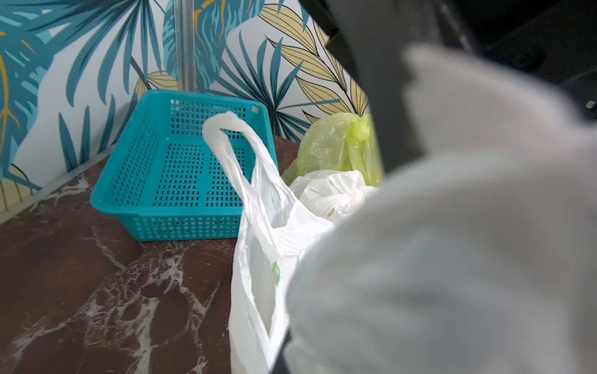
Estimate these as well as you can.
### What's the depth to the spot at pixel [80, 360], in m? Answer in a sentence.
The spot at pixel [80, 360] appears at a camera distance of 0.365 m.

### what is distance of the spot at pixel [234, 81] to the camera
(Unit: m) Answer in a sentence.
The estimated depth of the spot at pixel [234, 81] from the camera is 0.797 m.

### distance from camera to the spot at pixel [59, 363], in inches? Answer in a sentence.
The distance between the lens and the spot at pixel [59, 363] is 14.2 in.

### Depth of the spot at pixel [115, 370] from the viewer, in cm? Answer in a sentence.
Along the camera's viewing axis, the spot at pixel [115, 370] is 36.4 cm out.

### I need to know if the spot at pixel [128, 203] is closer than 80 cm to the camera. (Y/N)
Y

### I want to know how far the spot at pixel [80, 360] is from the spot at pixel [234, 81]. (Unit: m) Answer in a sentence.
The direct distance between the spot at pixel [80, 360] and the spot at pixel [234, 81] works out to 0.648 m.

